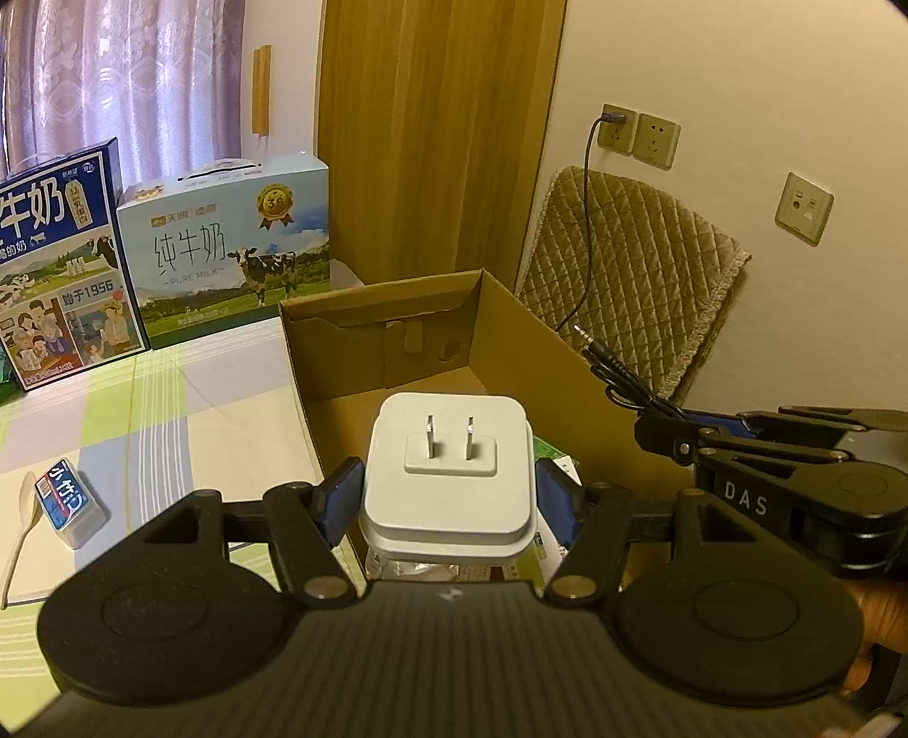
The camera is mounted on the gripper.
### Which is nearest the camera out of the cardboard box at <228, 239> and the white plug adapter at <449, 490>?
the white plug adapter

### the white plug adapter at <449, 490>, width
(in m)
Around 0.055 metres across.

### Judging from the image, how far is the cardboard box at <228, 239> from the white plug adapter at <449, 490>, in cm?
I get 46.3 centimetres.

